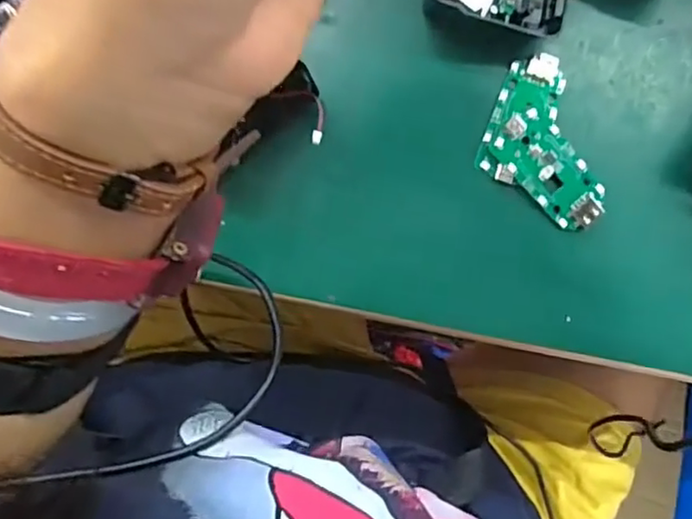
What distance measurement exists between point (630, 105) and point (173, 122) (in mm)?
244

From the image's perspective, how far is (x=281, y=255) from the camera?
1.027 feet

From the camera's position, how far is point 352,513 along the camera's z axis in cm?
18.2

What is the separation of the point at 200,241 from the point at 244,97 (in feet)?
0.17

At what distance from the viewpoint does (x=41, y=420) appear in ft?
0.76

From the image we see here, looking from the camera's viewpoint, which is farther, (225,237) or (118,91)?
(225,237)

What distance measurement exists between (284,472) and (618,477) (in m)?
0.37

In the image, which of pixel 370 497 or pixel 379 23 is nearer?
pixel 370 497

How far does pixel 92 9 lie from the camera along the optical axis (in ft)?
0.38

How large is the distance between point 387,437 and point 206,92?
9.79 inches

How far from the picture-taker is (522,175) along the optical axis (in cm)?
29.2

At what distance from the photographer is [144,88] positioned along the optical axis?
0.417 feet

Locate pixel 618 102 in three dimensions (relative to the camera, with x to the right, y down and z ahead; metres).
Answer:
(0.138, -0.080, 0.294)

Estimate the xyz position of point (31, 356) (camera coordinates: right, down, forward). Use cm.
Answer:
(-9.1, 2.8, 19.8)

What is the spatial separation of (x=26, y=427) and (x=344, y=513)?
4.60 inches

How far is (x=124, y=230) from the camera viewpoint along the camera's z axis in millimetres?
165

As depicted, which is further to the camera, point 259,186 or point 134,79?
point 259,186

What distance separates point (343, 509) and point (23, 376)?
0.10 meters

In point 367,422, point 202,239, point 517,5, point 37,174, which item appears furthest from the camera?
point 367,422

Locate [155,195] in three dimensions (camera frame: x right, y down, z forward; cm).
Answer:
(-4.3, -1.5, 14.8)

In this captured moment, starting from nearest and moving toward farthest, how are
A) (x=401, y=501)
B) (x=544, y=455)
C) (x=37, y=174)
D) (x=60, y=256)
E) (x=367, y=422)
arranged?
(x=37, y=174), (x=60, y=256), (x=401, y=501), (x=367, y=422), (x=544, y=455)

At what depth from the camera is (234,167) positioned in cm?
30.2

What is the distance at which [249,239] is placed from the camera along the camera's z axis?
0.31 meters
